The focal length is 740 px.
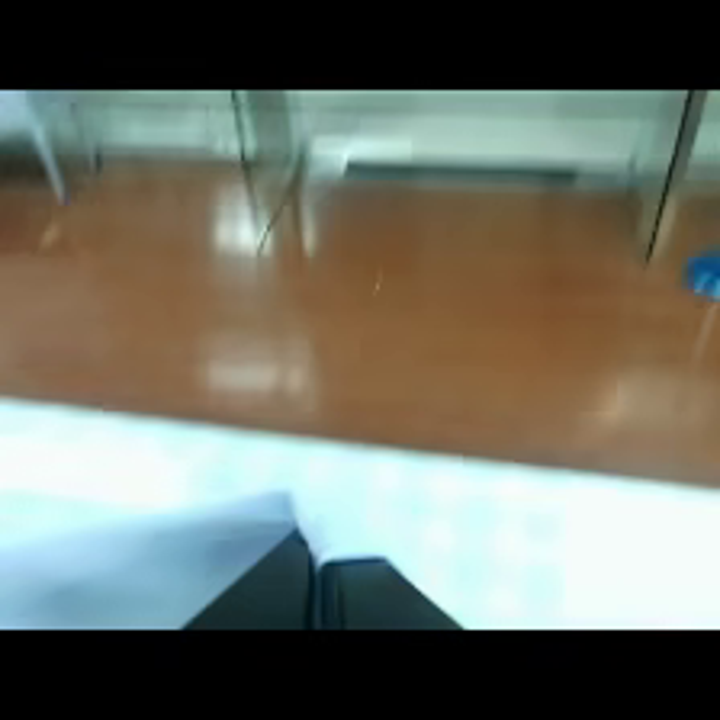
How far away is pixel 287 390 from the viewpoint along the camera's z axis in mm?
1031

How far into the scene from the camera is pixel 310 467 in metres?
0.912

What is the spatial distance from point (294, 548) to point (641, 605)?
686 millimetres

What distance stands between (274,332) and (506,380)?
353 millimetres

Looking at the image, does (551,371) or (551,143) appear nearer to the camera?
(551,371)

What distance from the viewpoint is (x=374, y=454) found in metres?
0.919

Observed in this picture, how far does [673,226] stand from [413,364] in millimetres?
556

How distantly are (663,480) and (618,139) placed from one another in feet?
2.643

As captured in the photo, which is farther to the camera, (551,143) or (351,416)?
(551,143)

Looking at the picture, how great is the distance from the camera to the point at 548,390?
994mm

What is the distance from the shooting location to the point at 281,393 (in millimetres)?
1026

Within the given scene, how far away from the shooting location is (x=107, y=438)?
3.191 ft

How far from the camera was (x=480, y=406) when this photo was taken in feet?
3.216

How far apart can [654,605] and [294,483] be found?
411 millimetres

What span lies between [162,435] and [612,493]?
559 mm

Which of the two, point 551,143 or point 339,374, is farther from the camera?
point 551,143

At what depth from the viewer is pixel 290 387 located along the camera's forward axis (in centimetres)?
103.5

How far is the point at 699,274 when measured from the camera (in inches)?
44.91

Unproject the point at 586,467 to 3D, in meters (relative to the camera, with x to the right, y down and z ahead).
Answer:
(0.333, 0.081, 0.897)

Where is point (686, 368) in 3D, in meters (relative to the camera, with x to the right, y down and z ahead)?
(0.506, -0.045, 1.002)

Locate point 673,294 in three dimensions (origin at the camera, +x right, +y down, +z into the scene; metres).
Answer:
(0.544, -0.161, 1.115)
